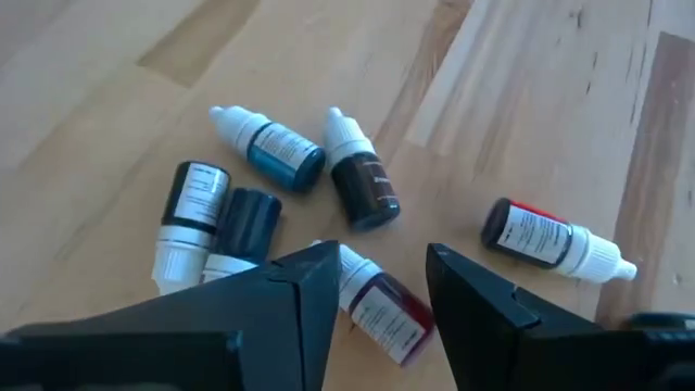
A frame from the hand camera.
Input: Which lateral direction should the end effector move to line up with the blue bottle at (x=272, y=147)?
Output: left
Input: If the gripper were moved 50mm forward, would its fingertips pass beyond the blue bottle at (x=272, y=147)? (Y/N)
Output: Y
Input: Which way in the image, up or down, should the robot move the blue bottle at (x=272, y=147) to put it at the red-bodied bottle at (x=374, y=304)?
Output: down
